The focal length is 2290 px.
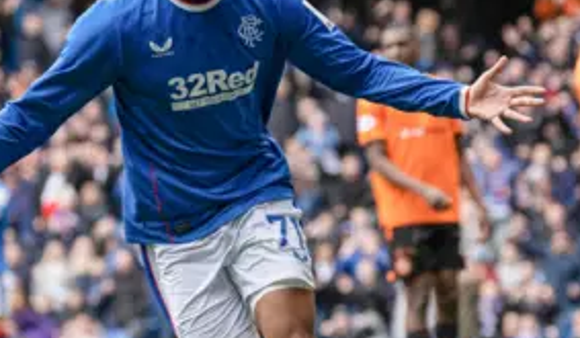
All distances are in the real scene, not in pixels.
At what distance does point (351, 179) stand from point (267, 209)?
714 inches

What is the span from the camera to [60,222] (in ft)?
88.0

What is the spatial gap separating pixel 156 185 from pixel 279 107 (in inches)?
761

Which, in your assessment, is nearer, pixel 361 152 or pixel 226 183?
pixel 226 183

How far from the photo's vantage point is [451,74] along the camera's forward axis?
28480mm

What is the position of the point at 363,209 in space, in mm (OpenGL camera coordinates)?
(817, -454, -25386)

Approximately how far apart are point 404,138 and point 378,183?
1.22ft

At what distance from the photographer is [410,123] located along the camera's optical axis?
16132mm

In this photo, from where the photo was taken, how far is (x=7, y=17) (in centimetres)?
3346

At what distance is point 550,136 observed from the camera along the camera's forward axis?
2628cm

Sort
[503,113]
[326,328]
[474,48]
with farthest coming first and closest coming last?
[474,48] → [326,328] → [503,113]

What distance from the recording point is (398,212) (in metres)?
15.9

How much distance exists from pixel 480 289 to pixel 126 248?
187 inches

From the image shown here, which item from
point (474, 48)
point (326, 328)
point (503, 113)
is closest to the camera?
point (503, 113)

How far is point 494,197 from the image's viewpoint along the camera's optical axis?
25.4m

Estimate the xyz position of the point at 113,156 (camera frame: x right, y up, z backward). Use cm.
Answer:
(-218, 15, -2826)

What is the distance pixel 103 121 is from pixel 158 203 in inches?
813

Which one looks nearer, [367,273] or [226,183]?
[226,183]

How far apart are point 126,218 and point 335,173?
1821 cm

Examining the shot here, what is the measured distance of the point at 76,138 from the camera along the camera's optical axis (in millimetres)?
28475

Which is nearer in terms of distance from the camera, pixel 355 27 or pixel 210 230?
pixel 210 230

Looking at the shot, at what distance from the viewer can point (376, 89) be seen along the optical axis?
816 cm

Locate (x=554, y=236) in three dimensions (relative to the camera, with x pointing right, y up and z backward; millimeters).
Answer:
(2819, -721, -24457)
